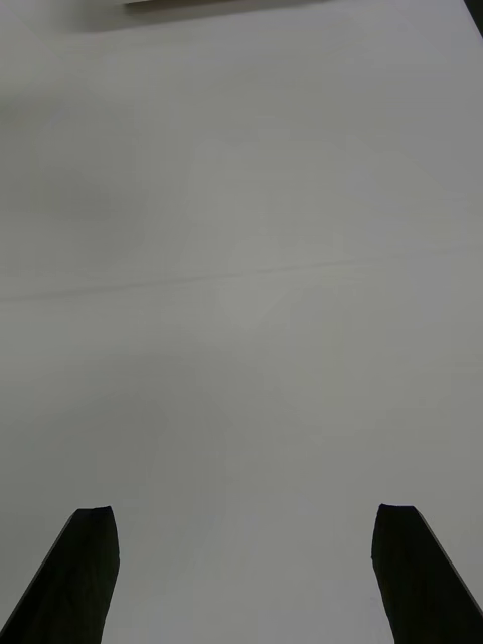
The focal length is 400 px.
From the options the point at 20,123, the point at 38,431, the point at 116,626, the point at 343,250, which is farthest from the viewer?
the point at 20,123

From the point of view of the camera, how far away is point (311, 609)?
30.2 cm

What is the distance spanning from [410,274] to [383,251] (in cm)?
3.6

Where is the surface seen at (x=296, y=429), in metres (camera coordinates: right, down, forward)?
(0.053, 0.094, 0.350)

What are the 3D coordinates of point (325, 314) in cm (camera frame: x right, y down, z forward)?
(8.7, -0.9, 38.9)

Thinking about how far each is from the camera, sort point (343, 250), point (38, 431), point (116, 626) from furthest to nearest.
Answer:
point (343, 250)
point (38, 431)
point (116, 626)

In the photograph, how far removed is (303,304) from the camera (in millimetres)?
392

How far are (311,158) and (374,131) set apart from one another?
90mm

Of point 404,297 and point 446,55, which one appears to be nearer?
point 404,297

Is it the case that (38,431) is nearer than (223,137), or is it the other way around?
(38,431)

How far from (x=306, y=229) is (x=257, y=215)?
0.06 meters

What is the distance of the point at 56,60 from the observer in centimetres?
51.3

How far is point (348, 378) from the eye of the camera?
366 millimetres

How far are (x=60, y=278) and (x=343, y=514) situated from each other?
0.34m

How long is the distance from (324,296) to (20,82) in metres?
0.47

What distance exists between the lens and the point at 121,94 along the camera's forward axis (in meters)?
0.49

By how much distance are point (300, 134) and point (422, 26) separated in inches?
10.52

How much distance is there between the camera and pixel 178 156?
458mm

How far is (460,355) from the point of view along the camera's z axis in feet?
1.23

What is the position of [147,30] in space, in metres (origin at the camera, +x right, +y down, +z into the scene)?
(-0.122, -0.401, 0.535)

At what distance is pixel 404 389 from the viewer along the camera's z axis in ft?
1.19

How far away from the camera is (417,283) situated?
401 mm

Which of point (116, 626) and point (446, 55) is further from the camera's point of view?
point (446, 55)
